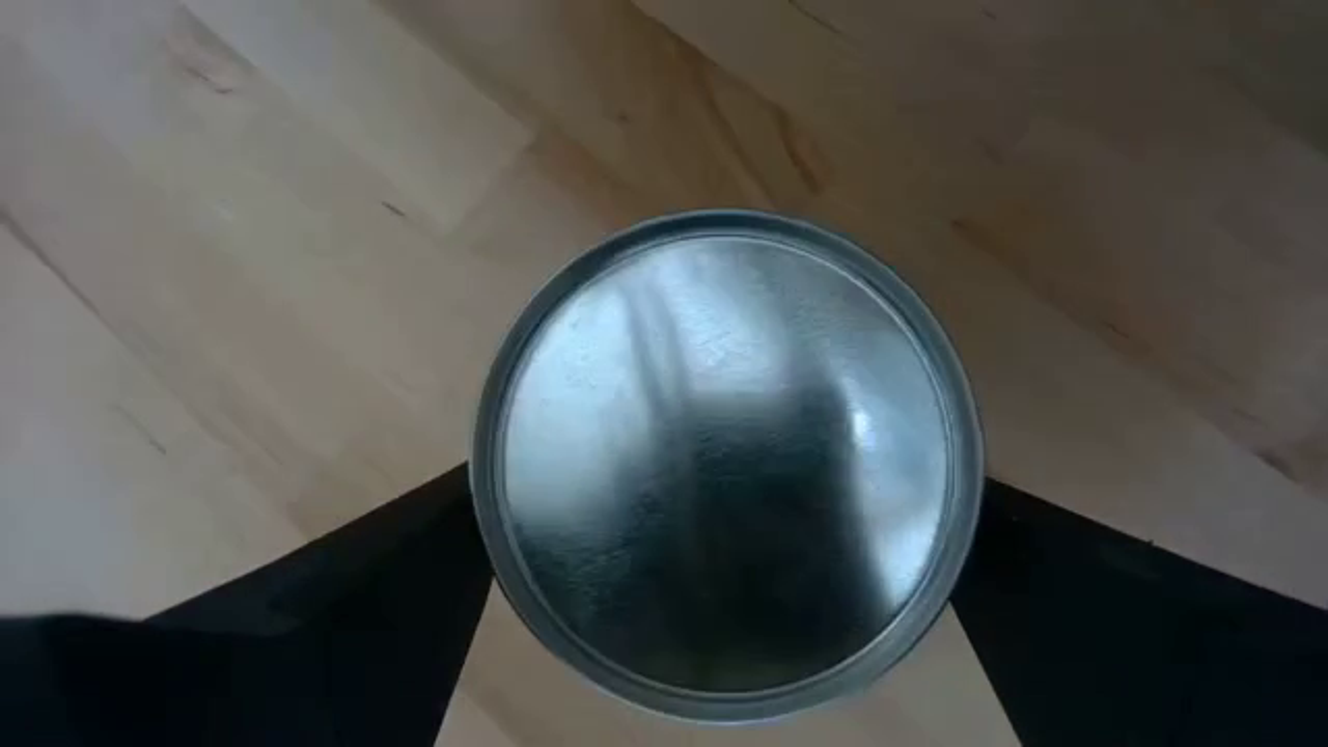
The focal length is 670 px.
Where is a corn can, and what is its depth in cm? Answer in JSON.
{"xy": [727, 457], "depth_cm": 8.5}
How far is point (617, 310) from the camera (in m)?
0.088
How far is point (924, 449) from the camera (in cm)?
8.3
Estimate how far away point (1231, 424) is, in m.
0.171
